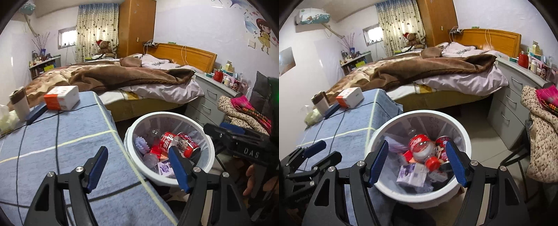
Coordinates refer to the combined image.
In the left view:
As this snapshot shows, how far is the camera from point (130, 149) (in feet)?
0.738

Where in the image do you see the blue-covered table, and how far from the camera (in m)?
(51, 139), 0.221 m

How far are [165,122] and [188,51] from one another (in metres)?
1.266

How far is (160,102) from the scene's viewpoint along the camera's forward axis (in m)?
0.792

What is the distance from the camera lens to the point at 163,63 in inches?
53.89

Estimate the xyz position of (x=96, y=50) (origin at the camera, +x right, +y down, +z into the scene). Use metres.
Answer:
(-1.023, -1.525, 2.150)

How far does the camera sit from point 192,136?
1.069ft

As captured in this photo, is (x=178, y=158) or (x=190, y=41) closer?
(x=178, y=158)

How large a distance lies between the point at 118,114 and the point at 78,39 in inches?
94.55

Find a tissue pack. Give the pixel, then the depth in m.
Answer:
(62,98), 0.301 m

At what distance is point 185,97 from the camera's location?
2.572 feet

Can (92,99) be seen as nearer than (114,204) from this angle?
No

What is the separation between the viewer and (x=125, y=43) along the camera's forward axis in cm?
180.4

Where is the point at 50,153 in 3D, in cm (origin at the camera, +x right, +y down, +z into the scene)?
(-22.3, 9.7, 18.5)

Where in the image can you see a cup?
(19, 106)

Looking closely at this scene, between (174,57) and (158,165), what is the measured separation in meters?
1.540

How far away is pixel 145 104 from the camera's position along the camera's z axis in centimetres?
76.1

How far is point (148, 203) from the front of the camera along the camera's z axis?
13.7 centimetres

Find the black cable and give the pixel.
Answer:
[58,125]

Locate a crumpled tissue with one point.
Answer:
(5, 118)

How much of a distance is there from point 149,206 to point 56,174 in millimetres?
199

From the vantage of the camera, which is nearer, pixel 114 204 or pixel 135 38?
pixel 114 204
